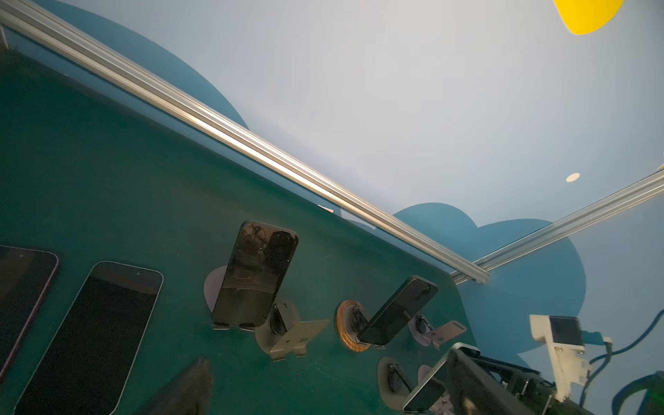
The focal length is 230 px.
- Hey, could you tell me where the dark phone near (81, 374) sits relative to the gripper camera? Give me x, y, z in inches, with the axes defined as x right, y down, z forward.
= (-9.5, 5.2, 8.9)
